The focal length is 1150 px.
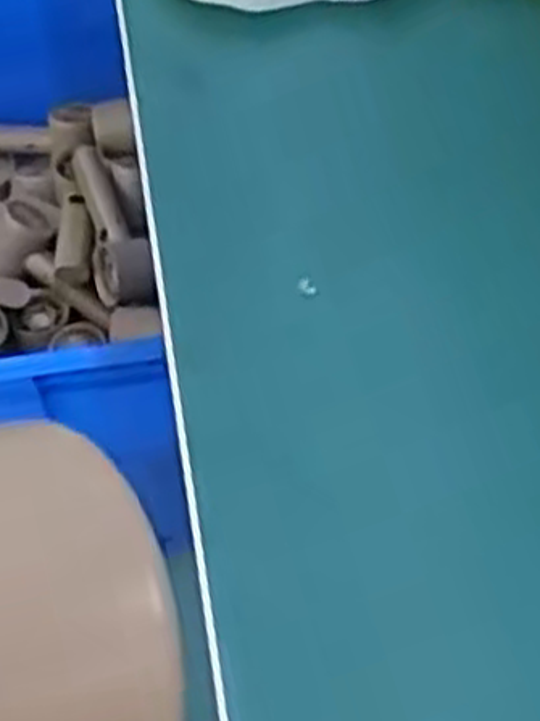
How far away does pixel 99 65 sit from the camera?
41.53 inches

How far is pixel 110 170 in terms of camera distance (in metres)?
1.042

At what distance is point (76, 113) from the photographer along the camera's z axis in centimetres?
109.1

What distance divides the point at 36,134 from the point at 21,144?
0.021 m

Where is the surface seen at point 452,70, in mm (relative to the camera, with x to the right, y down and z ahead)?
(55, -88, 342)

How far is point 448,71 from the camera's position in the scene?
1.122 ft

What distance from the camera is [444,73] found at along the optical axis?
0.342 metres

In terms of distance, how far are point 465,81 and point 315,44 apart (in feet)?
0.165

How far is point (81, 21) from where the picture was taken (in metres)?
1.007

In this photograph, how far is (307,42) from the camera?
35.8cm

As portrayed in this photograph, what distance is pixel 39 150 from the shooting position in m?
1.100

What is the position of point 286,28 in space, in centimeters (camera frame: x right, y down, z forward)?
(0.5, -10.6, 35.8)

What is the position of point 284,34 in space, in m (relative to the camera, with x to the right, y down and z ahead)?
(0.005, -0.104, 0.358)

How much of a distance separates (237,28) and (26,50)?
2.394 feet

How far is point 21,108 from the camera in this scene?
1090mm
